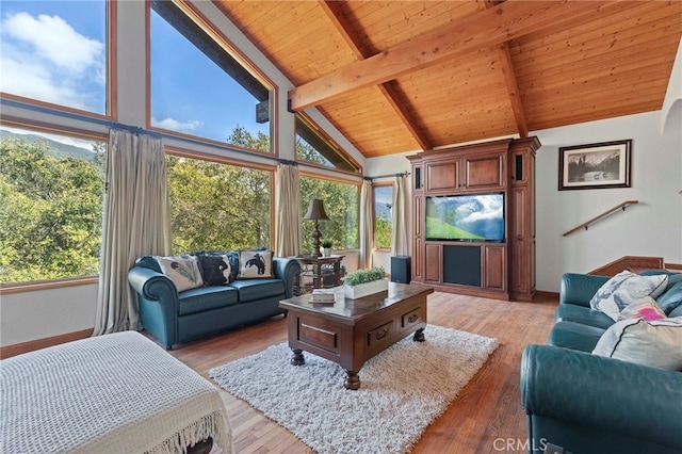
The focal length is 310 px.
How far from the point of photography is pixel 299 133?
17.9 feet

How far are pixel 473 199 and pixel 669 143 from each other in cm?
248

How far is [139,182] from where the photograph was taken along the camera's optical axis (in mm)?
3336

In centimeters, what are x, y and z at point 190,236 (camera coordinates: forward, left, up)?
(391, 193, -12)

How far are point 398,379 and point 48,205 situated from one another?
3587 mm

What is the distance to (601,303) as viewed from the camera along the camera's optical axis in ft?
7.47

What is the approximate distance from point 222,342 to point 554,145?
18.0ft

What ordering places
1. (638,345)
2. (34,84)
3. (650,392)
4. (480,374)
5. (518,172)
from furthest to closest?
(518,172)
(34,84)
(480,374)
(638,345)
(650,392)

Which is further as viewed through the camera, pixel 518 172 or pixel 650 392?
pixel 518 172

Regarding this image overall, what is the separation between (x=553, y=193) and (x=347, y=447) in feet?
16.4

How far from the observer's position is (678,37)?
3260 mm

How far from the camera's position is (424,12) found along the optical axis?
357 centimetres

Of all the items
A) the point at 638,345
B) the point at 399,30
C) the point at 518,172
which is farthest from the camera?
the point at 518,172

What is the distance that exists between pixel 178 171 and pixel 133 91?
96 cm

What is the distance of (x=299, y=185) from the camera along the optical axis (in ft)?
17.3

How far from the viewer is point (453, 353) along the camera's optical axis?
2613mm

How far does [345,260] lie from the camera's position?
6.43 metres

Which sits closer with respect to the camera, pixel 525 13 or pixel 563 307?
pixel 563 307

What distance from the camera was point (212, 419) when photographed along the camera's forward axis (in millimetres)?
1166

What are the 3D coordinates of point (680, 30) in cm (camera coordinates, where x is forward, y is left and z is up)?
(320, -356, 206)

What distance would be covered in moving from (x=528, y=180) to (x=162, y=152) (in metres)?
4.93

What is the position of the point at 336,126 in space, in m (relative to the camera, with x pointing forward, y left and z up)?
(6.09, 0.10, 2.01)

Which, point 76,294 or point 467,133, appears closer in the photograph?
point 76,294
